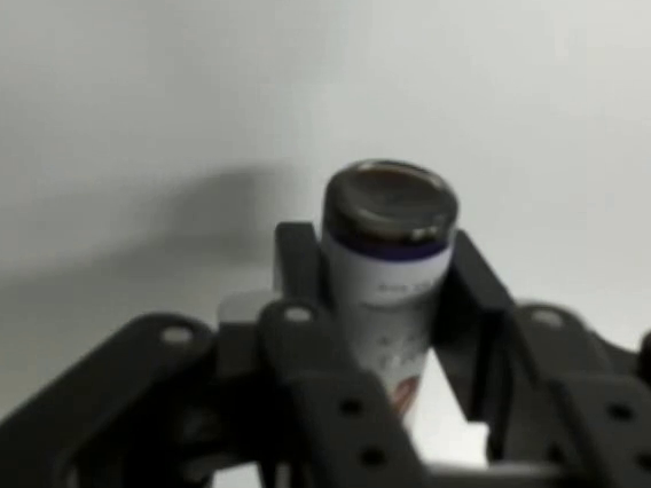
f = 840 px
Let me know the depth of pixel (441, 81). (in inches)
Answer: Roughly 7.2 in
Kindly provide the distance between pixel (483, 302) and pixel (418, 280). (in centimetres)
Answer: Roughly 1.1 cm
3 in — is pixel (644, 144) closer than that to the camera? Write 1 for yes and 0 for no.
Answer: 0
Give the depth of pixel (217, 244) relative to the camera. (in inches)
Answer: Roughly 7.7 in
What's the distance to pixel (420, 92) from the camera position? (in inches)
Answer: Roughly 7.2 in
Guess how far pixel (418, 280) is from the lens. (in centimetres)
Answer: Roughly 14.7 cm
